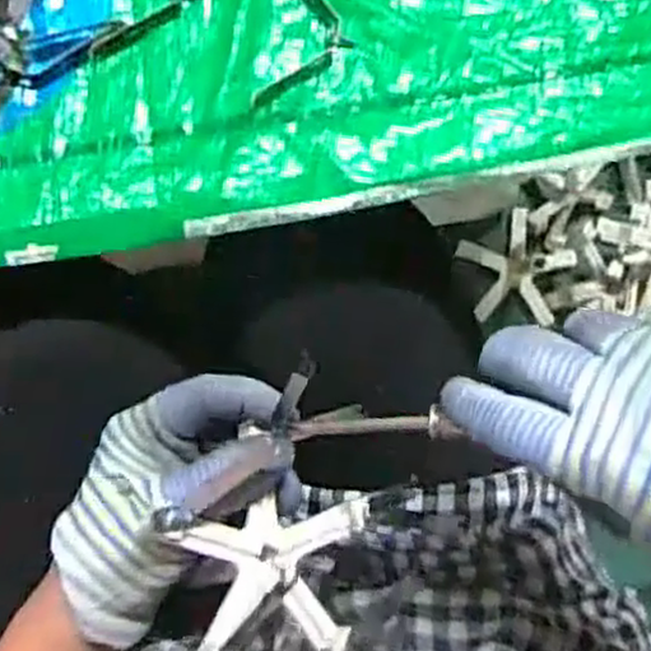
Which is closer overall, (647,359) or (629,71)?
(647,359)

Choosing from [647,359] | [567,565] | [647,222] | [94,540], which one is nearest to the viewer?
[647,359]

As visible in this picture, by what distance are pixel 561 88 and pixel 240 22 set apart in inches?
5.80

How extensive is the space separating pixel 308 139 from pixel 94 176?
0.095 metres

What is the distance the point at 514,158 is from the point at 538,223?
0.387m

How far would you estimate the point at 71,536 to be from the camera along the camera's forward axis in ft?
1.255

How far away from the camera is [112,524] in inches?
14.86

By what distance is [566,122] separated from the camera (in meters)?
0.404

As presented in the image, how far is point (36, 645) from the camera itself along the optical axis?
388mm

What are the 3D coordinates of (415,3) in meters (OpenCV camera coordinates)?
(0.041, -0.147, 0.408)

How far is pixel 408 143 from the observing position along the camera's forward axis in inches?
15.80

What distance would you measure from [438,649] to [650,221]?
52.9 centimetres

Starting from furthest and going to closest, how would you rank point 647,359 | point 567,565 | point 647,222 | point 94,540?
point 647,222 > point 567,565 > point 94,540 > point 647,359

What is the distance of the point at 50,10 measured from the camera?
39.7cm

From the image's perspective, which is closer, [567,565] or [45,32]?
[45,32]

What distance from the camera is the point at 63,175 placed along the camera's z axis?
388 millimetres

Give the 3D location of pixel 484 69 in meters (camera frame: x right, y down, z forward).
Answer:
(0.073, -0.117, 0.409)

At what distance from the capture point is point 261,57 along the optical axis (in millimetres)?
397

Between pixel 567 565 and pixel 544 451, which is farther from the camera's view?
pixel 567 565

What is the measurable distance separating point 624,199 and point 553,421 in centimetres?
59.3

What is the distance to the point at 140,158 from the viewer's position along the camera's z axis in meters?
0.390

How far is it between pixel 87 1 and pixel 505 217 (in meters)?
0.503

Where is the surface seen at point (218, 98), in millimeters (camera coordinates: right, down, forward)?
(-47, -99, 393)
